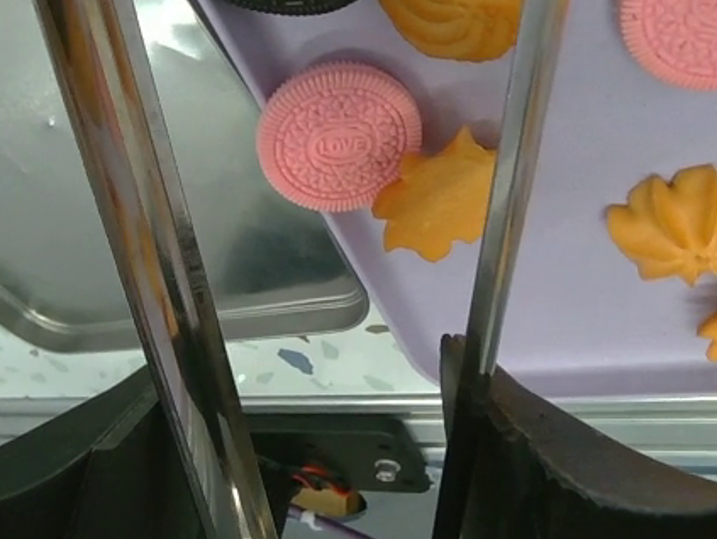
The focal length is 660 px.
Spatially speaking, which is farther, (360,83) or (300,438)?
(300,438)

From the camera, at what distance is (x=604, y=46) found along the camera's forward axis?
15.1 centimetres

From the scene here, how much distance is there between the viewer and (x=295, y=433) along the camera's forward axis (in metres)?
0.344

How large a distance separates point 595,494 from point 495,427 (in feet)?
0.096

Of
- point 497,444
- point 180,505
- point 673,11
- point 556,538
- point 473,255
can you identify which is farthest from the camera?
point 473,255

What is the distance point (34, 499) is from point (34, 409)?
387 mm

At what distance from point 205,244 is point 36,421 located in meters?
0.254

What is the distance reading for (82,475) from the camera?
2.96 inches

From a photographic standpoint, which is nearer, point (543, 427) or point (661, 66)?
point (543, 427)

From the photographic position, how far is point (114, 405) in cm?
9.9

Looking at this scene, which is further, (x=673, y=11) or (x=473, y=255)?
(x=473, y=255)

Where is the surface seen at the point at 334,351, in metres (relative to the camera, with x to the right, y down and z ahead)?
(-0.010, 0.035, 0.289)

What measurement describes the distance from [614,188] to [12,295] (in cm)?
26.5

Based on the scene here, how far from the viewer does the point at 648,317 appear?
22.5 centimetres

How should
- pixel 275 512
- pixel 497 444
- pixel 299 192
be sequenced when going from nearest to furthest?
pixel 497 444
pixel 299 192
pixel 275 512

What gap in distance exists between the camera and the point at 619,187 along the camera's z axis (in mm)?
183

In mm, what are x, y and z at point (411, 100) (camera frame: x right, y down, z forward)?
(13, -43, 167)

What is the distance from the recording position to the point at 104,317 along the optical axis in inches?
12.07

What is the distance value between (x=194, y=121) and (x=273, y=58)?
4.2 cm

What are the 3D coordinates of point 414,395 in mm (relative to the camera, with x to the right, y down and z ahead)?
(26, 57, 305)

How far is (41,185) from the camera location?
0.775 feet

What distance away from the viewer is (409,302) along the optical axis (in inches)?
9.49

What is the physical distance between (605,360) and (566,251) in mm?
64
